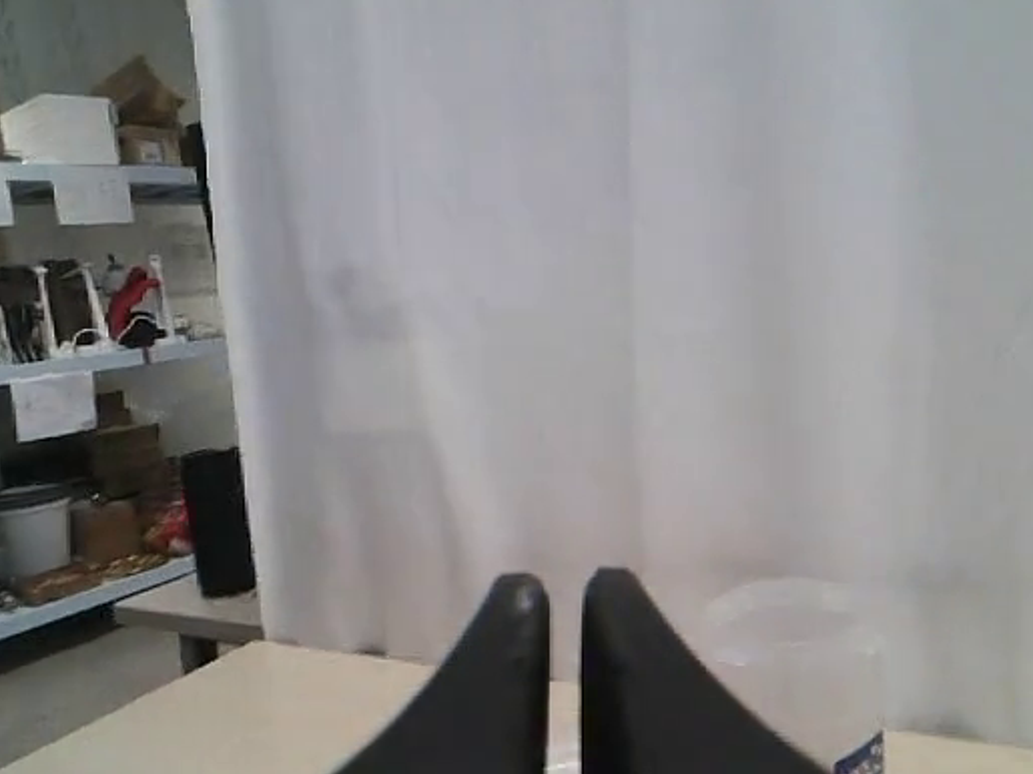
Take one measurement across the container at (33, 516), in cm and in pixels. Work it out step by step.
Physical span: about 33.6 cm
Opposite edges: (30, 486), (30, 576)
Apparent span = 576 - 486 = 90 px
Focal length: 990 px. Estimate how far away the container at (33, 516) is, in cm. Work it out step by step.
Depth = focal length * physical span / apparent span = 990 * 33.6 / 90 = 369.6 cm
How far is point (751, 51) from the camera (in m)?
0.661
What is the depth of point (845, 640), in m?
0.440
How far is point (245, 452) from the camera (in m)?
1.017
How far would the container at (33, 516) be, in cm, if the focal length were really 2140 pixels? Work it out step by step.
Depth = focal length * physical span / apparent span = 2140 * 33.6 / 90 = 798.9 cm
